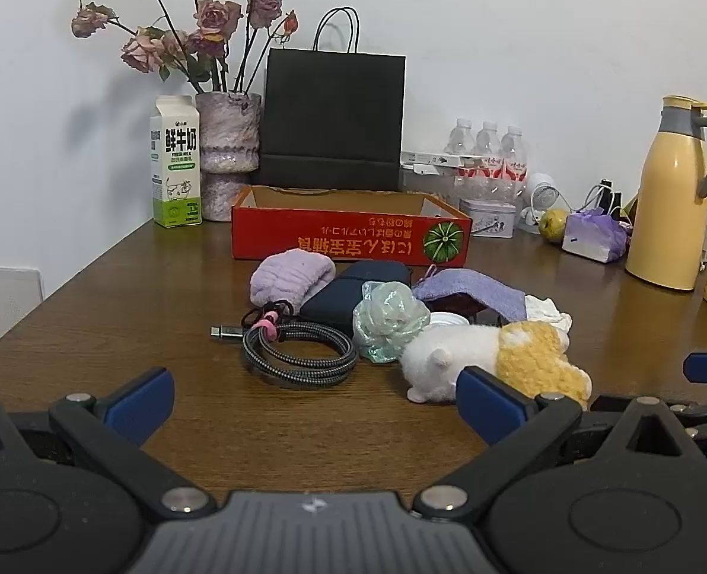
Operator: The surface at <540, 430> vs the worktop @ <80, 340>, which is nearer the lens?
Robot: surface at <540, 430>
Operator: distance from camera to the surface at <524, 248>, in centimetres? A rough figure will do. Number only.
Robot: 76
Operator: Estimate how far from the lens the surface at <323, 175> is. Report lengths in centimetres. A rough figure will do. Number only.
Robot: 78
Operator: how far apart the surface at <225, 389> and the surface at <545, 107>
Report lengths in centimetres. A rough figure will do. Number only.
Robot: 94
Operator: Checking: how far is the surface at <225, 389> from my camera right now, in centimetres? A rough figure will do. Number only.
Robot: 30
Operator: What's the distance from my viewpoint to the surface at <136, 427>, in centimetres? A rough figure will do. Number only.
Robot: 11
